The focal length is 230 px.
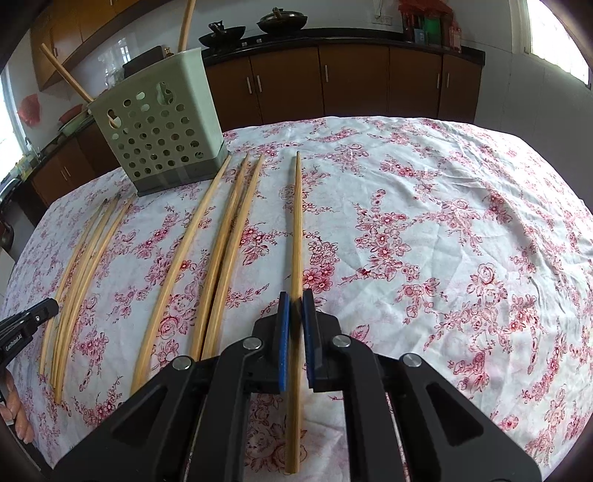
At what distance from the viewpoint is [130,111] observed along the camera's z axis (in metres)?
0.156

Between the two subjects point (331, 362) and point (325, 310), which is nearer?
point (331, 362)

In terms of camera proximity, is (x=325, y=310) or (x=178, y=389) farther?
(x=325, y=310)

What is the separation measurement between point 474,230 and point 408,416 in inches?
6.43

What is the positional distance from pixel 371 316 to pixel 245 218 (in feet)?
0.393

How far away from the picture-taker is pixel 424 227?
0.156 metres

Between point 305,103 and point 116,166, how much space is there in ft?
4.910

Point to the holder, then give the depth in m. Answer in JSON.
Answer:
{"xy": [159, 126], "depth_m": 0.179}

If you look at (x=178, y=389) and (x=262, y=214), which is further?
(x=262, y=214)

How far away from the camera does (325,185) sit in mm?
201

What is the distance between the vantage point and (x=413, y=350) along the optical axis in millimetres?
101

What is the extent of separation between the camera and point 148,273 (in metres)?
0.158

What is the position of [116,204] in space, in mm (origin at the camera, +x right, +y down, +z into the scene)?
(-248, -51, 242)

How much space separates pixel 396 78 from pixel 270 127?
1.241 meters

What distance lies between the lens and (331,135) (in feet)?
0.890

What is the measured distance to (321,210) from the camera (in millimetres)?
180

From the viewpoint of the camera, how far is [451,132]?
27.2 centimetres

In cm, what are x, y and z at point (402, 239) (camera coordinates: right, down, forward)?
(7.6, -0.1, 15.1)
